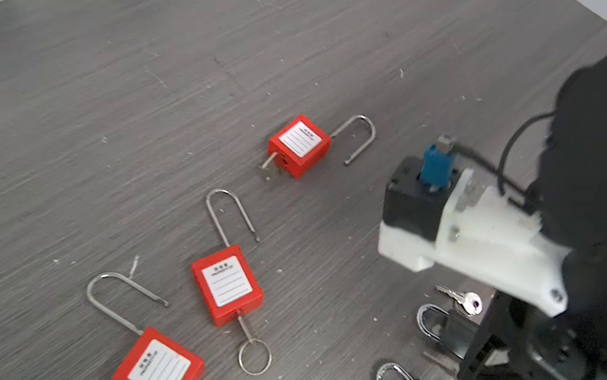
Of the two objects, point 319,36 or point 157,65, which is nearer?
point 157,65

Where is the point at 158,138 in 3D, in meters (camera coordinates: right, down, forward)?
(-0.134, -0.044, 0.387)

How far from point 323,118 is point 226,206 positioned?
13.8 cm

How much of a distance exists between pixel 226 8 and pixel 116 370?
1.271 ft

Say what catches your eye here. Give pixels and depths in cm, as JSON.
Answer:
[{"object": "red padlocks", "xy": [158, 372], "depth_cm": 25.9}]

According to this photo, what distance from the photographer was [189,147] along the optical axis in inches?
15.19

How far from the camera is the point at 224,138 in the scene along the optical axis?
39.8 cm

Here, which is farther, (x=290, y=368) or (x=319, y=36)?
(x=319, y=36)

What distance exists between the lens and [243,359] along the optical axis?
29.2 cm

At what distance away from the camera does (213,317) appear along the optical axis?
28.7cm

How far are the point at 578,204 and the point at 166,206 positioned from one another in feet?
0.983

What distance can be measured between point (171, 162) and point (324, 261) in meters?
0.161

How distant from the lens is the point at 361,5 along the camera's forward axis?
21.44 inches

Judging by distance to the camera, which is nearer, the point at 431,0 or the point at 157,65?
the point at 157,65

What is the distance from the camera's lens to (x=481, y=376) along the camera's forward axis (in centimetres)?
24.9

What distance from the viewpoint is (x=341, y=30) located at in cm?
51.2

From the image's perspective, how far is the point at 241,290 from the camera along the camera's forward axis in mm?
297

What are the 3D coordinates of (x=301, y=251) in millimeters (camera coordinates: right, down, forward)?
(-1, 49, 346)
